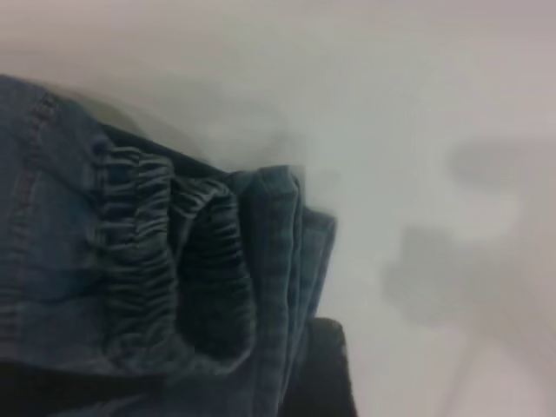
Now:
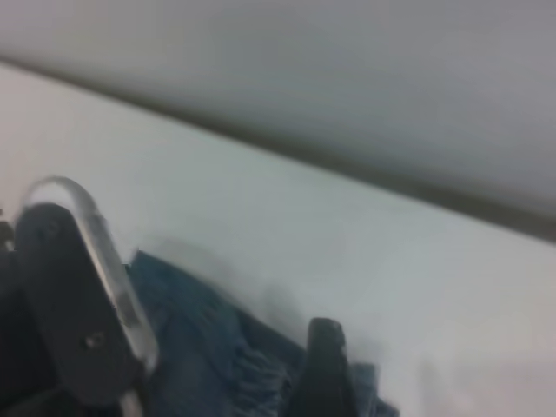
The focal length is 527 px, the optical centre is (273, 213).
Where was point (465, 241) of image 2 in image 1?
[450, 27]
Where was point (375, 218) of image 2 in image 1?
[313, 13]
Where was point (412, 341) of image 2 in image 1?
[381, 190]
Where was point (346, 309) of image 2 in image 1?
[285, 159]
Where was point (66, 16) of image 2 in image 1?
out of view
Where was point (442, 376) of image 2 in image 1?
[427, 230]
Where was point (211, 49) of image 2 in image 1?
out of view
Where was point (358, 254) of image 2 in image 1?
[293, 76]
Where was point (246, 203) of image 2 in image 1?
[119, 23]
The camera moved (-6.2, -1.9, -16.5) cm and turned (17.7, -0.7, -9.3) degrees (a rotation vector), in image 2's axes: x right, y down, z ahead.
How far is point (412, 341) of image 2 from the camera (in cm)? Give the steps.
Same point in image 1: (381, 190)
Lens distortion: small
Corrected for the turn = (381, 190) rotated by (-17.7, 0.7, 9.3) degrees = (381, 375)
Disparity in y = 375 - 341 = 34 px
Pixels from centre = 375 - 213 = 162 px
Depth = (focal length * move down - pixels from centre * move ahead) / disparity = (527 * (-1.9) - 162 * (-16.5)) / 34 = (-1001.3 - (-2673)) / 34 = 1671.7 / 34 = 49.2 cm
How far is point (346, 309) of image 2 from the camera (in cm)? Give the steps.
Same point in image 1: (285, 159)
Lens distortion: small
Corrected for the turn = (285, 159) rotated by (-17.7, 0.7, 9.3) degrees = (287, 326)
Disparity in x = 287 - 346 = -59 px
Pixels from centre = 287 - 273 = 14 px
Depth = (focal length * move right - pixels from centre * move ahead) / disparity = (527 * (-6.2) - 14 * (-16.5)) / (-59) = (-3267.4 - (-231)) / (-59) = -3036.4 / (-59) = 51.5 cm
